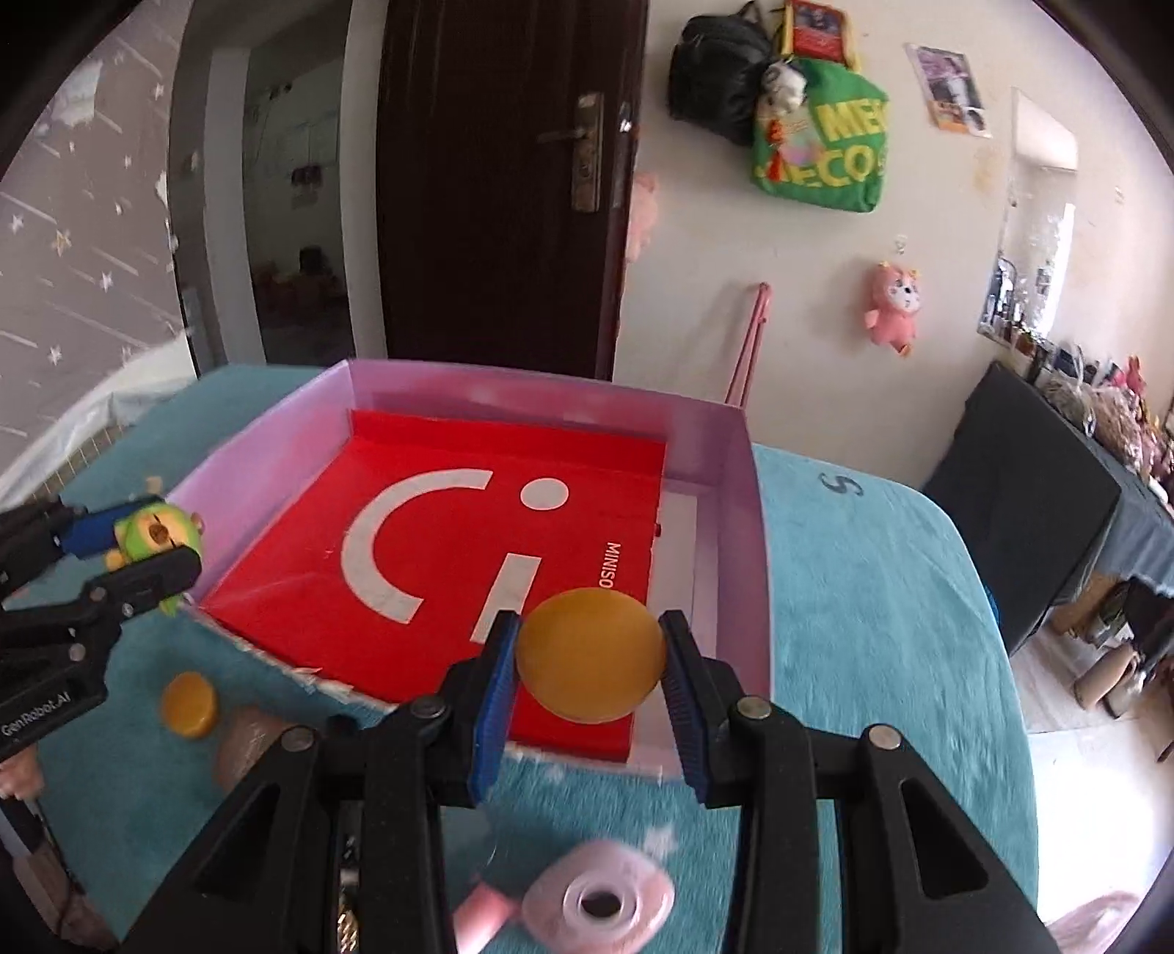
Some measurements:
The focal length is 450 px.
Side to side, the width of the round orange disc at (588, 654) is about 4 cm.
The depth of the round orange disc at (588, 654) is 10 cm.
